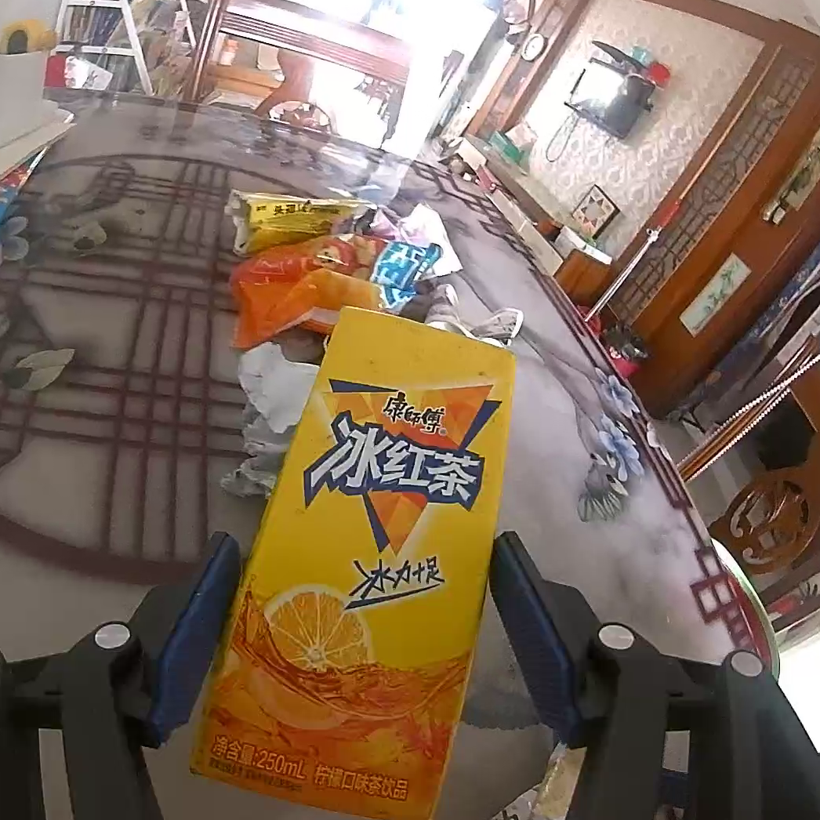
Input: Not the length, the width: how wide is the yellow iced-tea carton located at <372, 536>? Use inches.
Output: 2.1 in
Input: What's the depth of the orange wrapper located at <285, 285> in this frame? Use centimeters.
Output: 27.8 cm
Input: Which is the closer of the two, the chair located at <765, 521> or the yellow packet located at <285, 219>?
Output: the yellow packet
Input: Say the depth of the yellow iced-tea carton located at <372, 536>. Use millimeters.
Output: 108 mm
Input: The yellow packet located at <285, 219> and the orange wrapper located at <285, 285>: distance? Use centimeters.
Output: 9.7 cm
